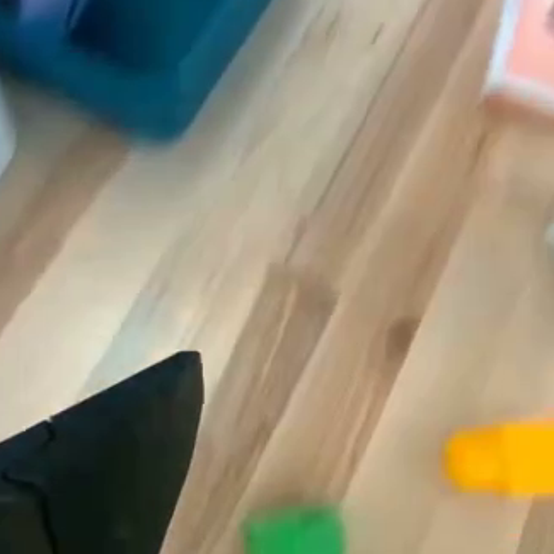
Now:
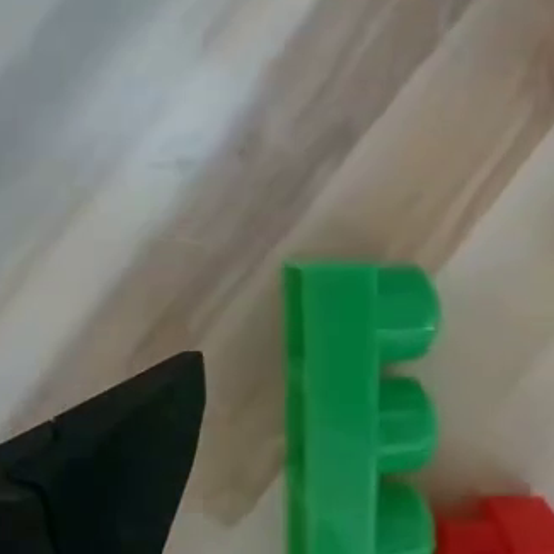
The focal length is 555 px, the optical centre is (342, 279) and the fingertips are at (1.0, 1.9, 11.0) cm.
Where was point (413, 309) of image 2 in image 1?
[327, 536]
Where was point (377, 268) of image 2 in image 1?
[299, 512]
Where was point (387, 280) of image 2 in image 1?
[306, 519]
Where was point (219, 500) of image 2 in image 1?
out of view
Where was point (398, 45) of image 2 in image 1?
[287, 361]
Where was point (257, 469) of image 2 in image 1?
out of view
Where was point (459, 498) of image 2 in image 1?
out of view
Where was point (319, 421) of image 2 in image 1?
out of view
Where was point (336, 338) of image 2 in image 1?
out of view
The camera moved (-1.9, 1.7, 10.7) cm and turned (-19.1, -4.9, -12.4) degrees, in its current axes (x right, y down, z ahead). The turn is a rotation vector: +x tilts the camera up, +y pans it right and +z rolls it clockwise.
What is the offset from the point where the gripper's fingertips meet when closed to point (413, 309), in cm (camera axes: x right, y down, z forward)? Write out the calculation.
In image 1: (327, 536)
Lens distortion: small
Without the rotation = (327, 536) rotated by (19.1, 4.9, 12.4) degrees = (343, 333)
Disparity in x = 343 - 413 = -70 px
Pixels from centre = 343 - 342 = 1 px
Depth = (focal length * move right - pixels from centre * move ahead) / disparity = (555 * (-1.9) - 1 * 10.7) / (-70) = (-1054.5 - 10.7) / (-70) = -1065.2 / (-70) = 15.2 cm
Right of the camera = (x - centre x) * depth / focal length = (413 - 342) * 15.2 / 555 = 1.9 cm
Down from the camera = (y - centre y) * depth / focal length = (309 - 279) * 15.2 / 555 = 0.8 cm
From the fingertips = (right, down, depth) - fingertips = (1.9, 0.8, 15.2) - (1.0, 1.9, 11.0) = (0.9, -1.1, 4.2) cm
Between the fingers? no
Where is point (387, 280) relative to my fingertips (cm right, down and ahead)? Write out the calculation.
In image 1: (306, 519)
Lens distortion: small
Without the rotation = (306, 519) rotated by (19.1, 4.9, 12.4) degrees = (327, 314)
Disparity in x = 327 - 387 = -60 px
Pixels from centre = 327 - 342 = -15 px
Depth = (focal length * move right - pixels from centre * move ahead) / disparity = (555 * (-1.9) - (-15) * 10.7) / (-60) = (-1054.5 - (-160.5)) / (-60) = -894 / (-60) = 14.9 cm
Right of the camera = (x - centre x) * depth / focal length = (387 - 342) * 14.9 / 555 = 1.2 cm
Down from the camera = (y - centre y) * depth / focal length = (280 - 279) * 14.9 / 555 = 0.0 cm
From the fingertips = (right, down, depth) - fingertips = (1.2, 0.0, 14.9) - (1.0, 1.9, 11.0) = (0.2, -1.9, 3.9) cm
Between the fingers? no
